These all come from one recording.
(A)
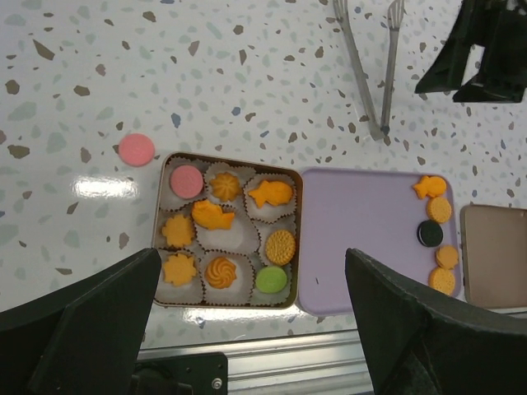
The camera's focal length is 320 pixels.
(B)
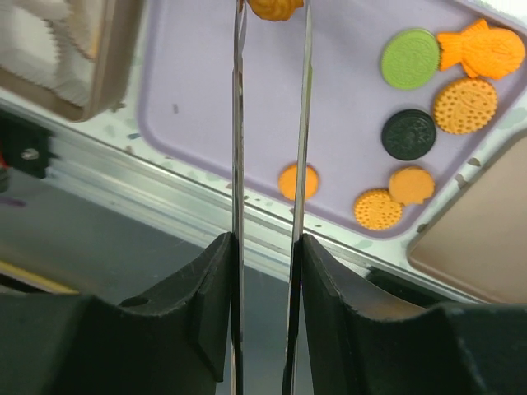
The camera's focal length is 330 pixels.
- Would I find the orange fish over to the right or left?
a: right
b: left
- a: right
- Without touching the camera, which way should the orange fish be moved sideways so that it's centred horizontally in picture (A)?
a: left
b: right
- a: left
